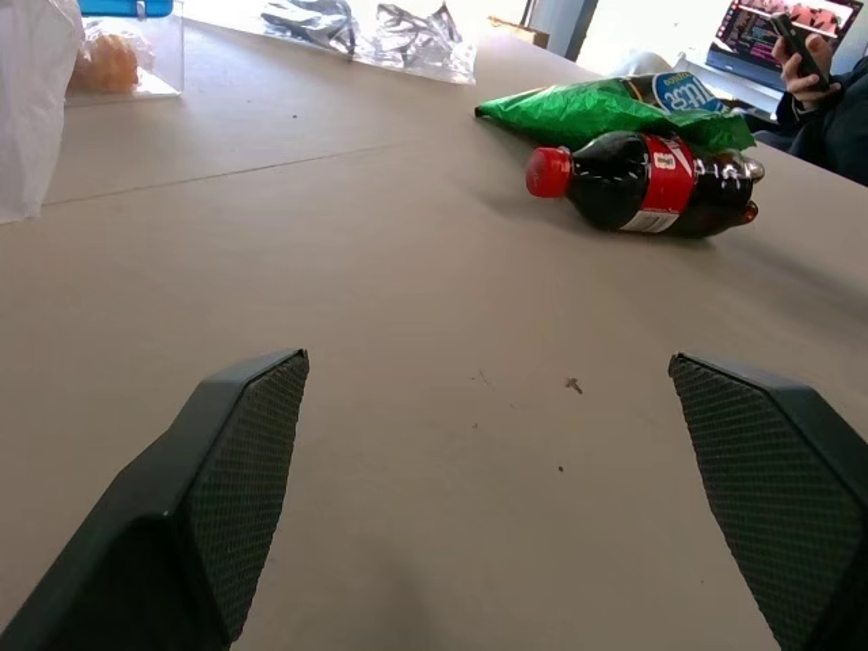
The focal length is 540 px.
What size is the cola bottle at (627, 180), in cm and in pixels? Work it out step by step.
Actual size ~ 14.7 cm
Edge pixels: (528, 172), (751, 192)
Size in pixels = sqrt((751 - 528)**2 + (192 - 172)**2) = 224 px
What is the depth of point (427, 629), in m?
0.12
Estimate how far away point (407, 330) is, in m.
0.20
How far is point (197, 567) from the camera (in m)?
0.06
